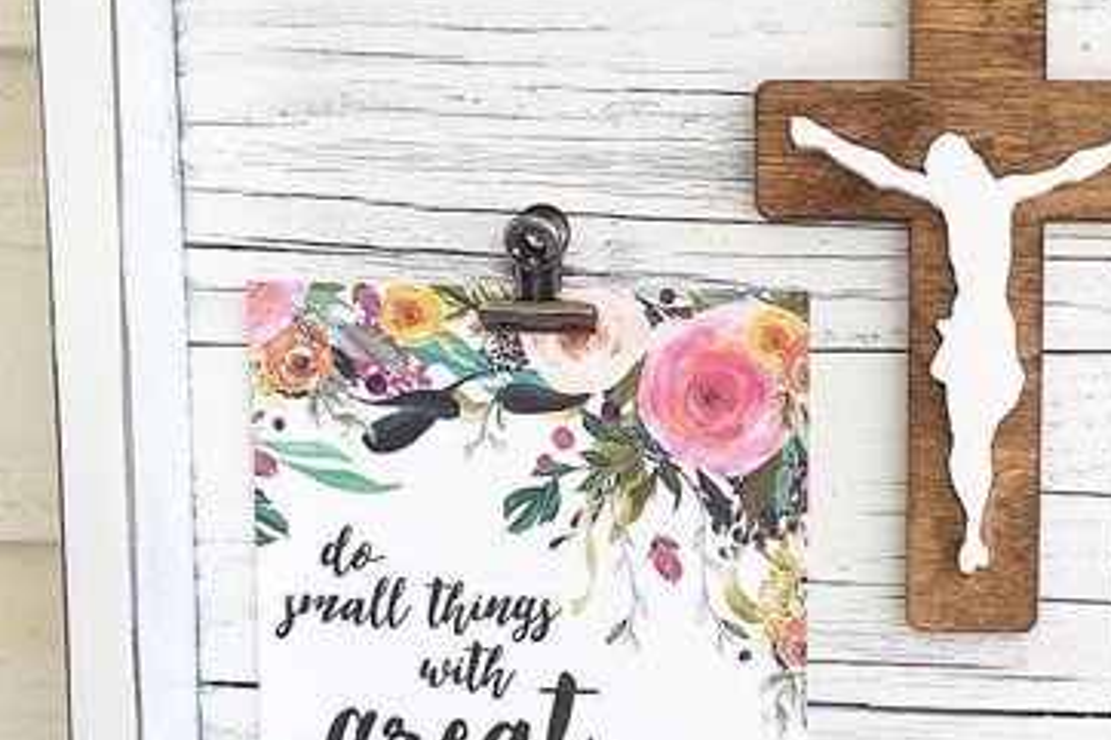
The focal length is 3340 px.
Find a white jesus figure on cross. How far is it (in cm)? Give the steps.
Position in the image: (977, 284)
Opposite edges: (959, 133), (983, 566)
Size in pixels = √((983 − 959)² + (566 − 133)²) = 434 px
Actual size ≈ 9.7 cm
Depth = focal length × actual size / size in pixels = 3340 × 9.7 / 434 = 74.6 cm
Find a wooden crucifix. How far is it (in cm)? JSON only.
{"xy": [974, 231], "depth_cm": 74.2}
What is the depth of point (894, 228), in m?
0.752
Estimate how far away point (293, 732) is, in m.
0.761
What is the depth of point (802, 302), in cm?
75.4
